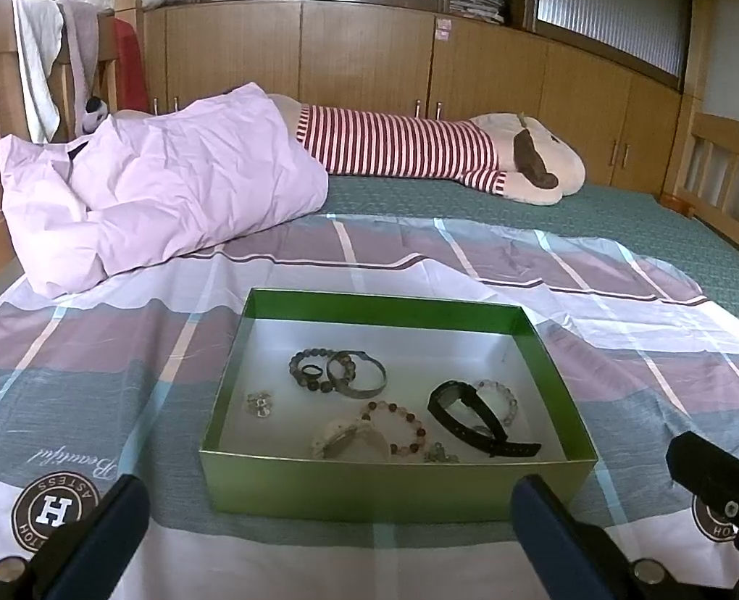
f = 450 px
What is the depth value of point column 374, row 498? Answer in a sentence. -> That's 27.7 centimeters.
What distance separates point column 374, row 498 from point column 324, row 9? Tell me briefly. -> Looks like 124.8 centimeters.
Guess how far point column 545, row 475 is from the lens. Tell me briefly. -> Approximately 27.3 centimeters.
Between point column 190, row 511 and point column 443, row 480, how far is it? Answer in a sentence. -> I get 18.2 centimeters.
ok so point column 327, row 538 and point column 324, row 9, which one is further away from the camera in this shot
Answer in a sentence. -> I think point column 324, row 9.
Say whether point column 443, row 480 is located less than 50 centimeters from the camera that shot this. -> yes
need distance point column 545, row 475 to point column 327, row 538
Answer in a sentence. -> It's about 15.8 centimeters.
